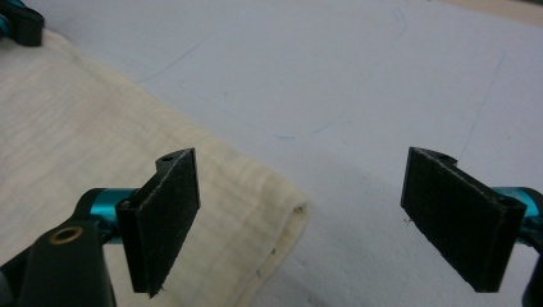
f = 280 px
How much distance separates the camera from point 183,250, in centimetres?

13.6 cm

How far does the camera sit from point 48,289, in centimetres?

4.6 cm

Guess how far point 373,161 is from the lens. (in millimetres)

157 mm

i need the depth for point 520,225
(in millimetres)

61 mm

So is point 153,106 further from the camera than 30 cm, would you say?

no

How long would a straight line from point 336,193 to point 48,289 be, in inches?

4.9 in

